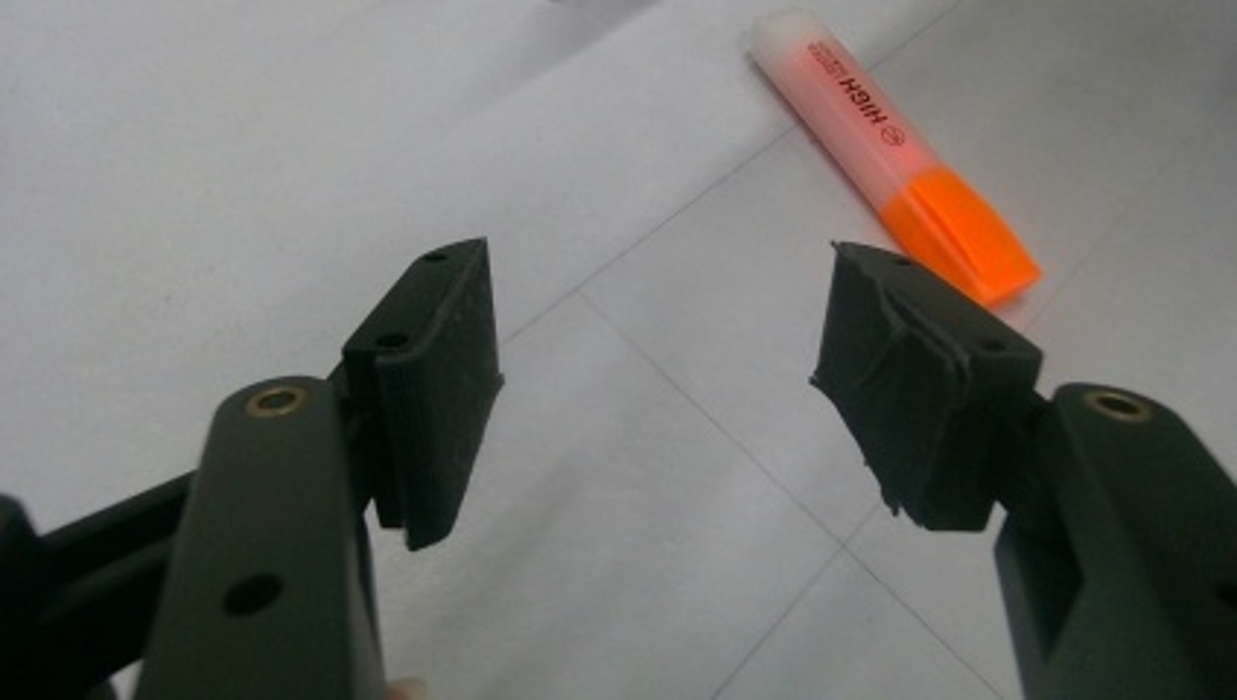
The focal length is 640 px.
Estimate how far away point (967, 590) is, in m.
0.141
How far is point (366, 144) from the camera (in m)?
0.192
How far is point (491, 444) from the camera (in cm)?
15.1
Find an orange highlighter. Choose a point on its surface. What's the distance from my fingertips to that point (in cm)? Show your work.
Where the fingertips would meet: pixel (646, 322), depth ≈ 10.8 cm
Orange highlighter: pixel (937, 217), depth ≈ 17.4 cm
Forward = object depth − fingertip depth = 17.4 − 10.8 = 6.6 cm
Right of the fingertips ≈ 8.3 cm
Down from the fingertips ≈ -3.2 cm
Distance = √(forward² + right² + down²) = √(6.6² + 8.3² + (-3.2)²) = 11.1 cm
